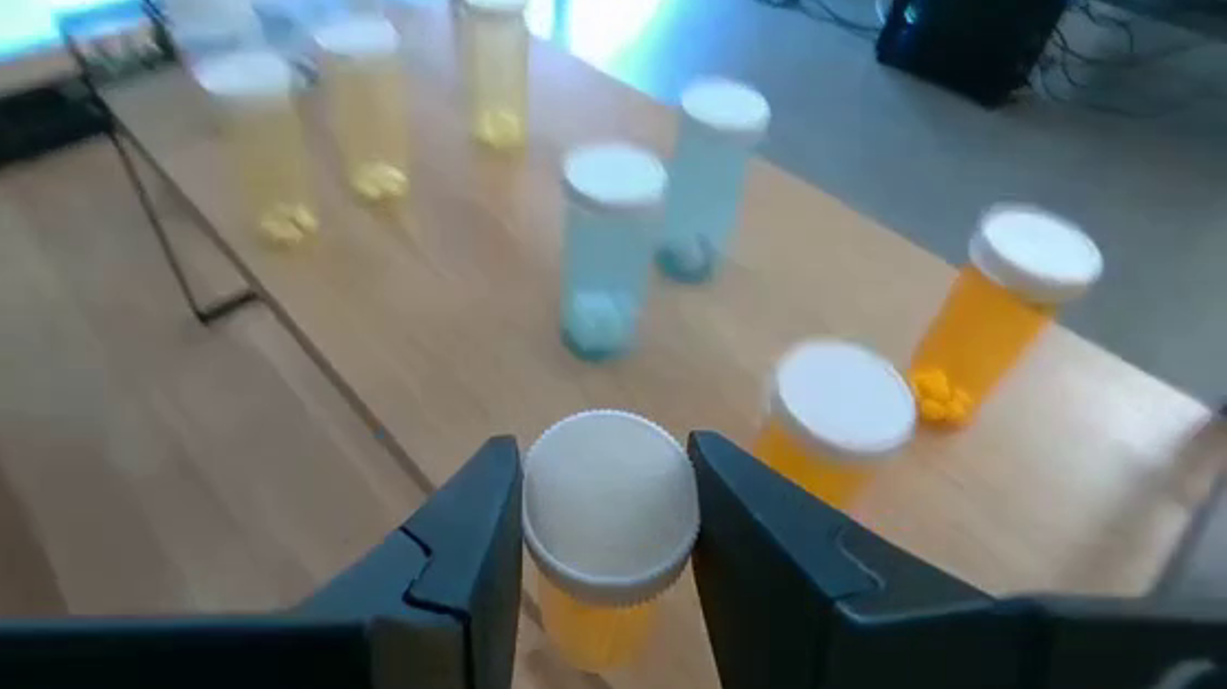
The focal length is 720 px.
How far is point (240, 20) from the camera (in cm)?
27.8
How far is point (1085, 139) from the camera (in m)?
2.126
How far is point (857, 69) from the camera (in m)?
2.373
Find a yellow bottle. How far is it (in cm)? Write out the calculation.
Position in the image: (839, 422)
Opposite edges: (773, 378), (889, 453)
Size in pixels = sqrt((889 - 773)^2 + (453 - 378)^2) = 138 px
Actual size: about 2.4 cm
Depth = focal length * actual size / size in pixels = 720 * 2.4 / 138 = 12.5 cm
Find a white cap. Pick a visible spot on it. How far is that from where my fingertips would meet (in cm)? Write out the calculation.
Where the fingertips would meet: pixel (609, 464), depth: about 10.9 cm
White cap: pixel (609, 477), depth: about 10.3 cm
Forward = object depth - fingertip depth = 10.3 - 10.9 = -0.6 cm
Right of the fingertips: about -0.1 cm
Down from the fingertips: about 0.1 cm
Straight-line distance = sqrt(forward^2 + right^2 + down^2) = sqrt((-0.6)^2 + (-0.1)^2 + 0.1^2) = 0.6 cm
